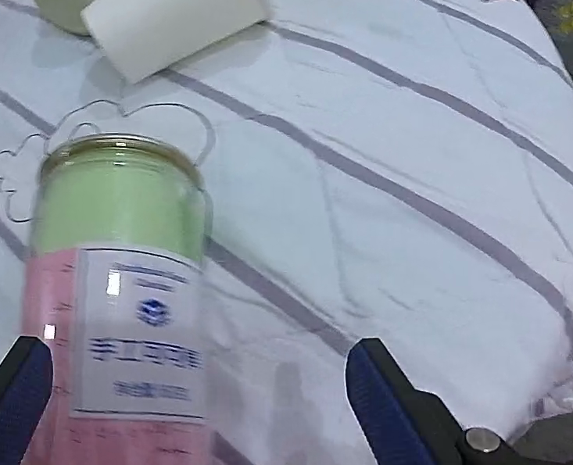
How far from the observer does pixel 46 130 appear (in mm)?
251

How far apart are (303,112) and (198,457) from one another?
0.539 feet

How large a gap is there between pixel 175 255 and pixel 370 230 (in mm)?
86

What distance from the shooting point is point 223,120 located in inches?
9.26

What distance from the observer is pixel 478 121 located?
219 millimetres

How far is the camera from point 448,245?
0.635 ft

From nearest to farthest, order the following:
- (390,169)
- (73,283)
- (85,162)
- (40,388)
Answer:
(40,388)
(73,283)
(85,162)
(390,169)

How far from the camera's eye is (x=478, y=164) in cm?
20.9

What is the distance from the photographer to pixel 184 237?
0.545 feet

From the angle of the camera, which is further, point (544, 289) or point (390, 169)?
point (390, 169)

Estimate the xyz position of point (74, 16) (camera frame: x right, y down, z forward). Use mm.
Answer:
(-130, -139, 263)

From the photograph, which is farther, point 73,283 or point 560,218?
point 560,218

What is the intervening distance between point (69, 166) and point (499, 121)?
0.195 m

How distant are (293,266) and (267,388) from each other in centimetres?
5.0

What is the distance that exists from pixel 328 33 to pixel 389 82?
0.163 ft

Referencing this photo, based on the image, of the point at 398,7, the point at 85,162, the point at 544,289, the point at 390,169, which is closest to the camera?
the point at 85,162

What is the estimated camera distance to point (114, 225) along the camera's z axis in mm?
146

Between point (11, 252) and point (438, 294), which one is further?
point (11, 252)

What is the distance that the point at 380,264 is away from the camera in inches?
7.64

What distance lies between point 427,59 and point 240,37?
107 mm

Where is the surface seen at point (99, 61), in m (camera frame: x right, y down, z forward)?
(-0.113, -0.108, 0.271)

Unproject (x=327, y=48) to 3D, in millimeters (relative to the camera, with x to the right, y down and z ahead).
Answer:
(25, -99, 250)

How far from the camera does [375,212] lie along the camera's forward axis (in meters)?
0.204
